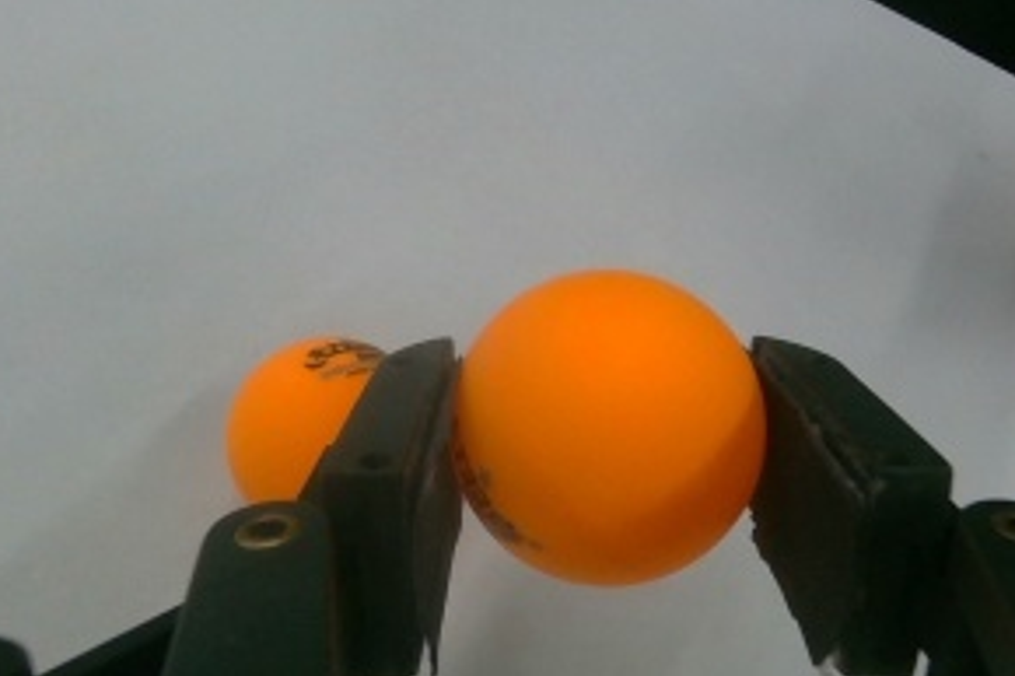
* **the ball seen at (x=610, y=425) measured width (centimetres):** 3
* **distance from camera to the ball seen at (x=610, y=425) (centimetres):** 7
